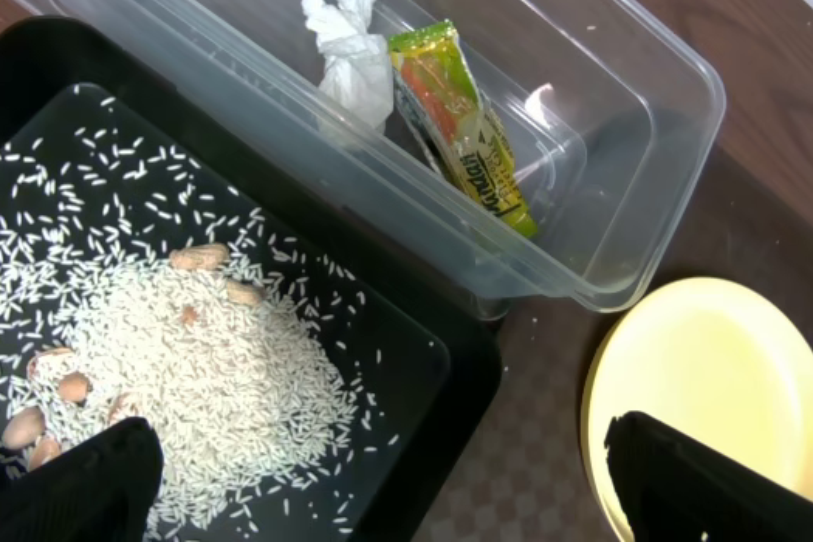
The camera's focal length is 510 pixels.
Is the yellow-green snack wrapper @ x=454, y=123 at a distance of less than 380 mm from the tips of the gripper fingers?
yes
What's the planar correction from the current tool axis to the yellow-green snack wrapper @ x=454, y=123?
Move the gripper 42 mm right and 20 mm up.
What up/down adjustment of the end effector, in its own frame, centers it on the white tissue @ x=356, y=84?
The white tissue @ x=356, y=84 is 43 mm up.
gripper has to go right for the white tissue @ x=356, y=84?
no
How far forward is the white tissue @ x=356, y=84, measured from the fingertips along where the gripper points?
Still 194 mm.
